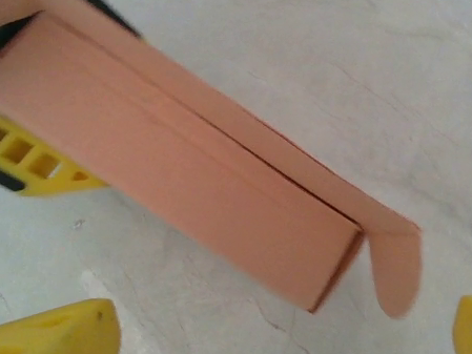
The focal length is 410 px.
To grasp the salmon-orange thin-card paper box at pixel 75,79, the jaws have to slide left.
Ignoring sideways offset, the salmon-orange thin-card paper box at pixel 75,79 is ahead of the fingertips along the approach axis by 0.08 meters.
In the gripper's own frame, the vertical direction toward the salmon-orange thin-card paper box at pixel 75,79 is up.
